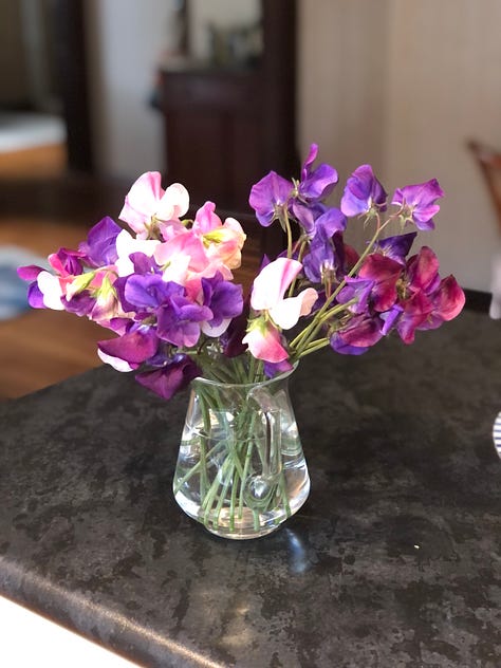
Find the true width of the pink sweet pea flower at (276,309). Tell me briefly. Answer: 3.4cm
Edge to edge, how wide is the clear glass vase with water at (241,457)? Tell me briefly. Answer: Roughly 8.5cm.
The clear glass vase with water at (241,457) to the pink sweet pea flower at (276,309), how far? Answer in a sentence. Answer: They're about 13.0cm apart.
